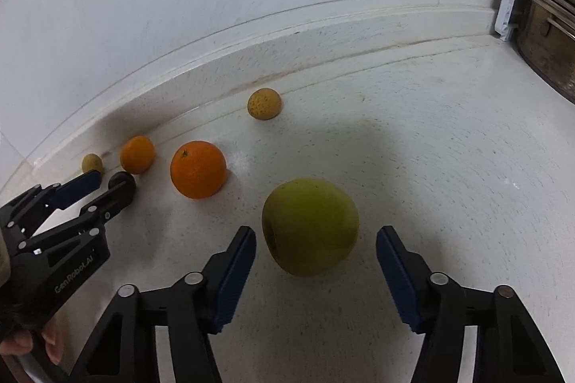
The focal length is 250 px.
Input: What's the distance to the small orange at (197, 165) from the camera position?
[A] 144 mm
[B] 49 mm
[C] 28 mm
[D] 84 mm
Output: A
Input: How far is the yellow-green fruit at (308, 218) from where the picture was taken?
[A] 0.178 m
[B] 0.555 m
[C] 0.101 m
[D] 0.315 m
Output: C
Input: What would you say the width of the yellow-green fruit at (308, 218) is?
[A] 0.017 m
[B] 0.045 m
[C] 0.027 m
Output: B
